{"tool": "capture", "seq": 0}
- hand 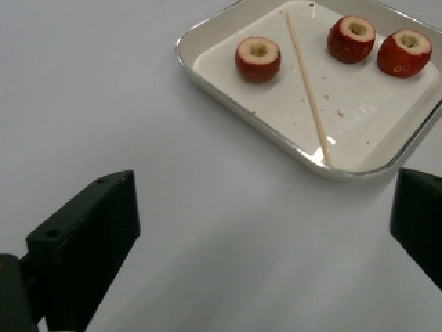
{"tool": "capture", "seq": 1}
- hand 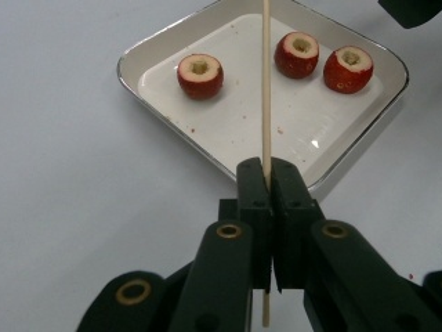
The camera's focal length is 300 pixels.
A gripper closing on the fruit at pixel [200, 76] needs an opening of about 1.1 inches.
